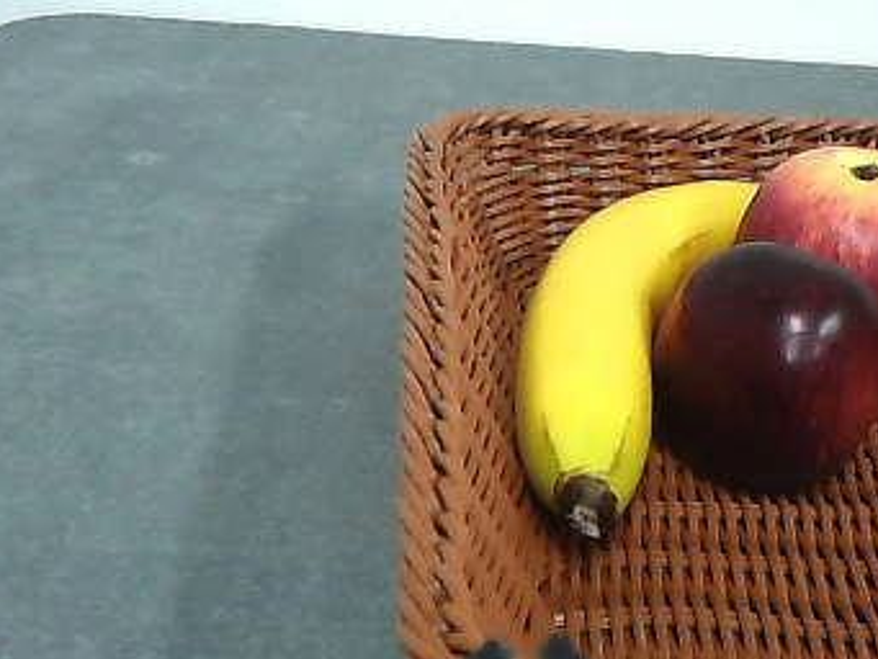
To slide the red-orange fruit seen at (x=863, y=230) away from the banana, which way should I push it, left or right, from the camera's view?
right

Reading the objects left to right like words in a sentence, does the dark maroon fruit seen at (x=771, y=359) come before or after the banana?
after

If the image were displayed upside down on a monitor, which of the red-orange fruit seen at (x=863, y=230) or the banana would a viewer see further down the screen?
the red-orange fruit

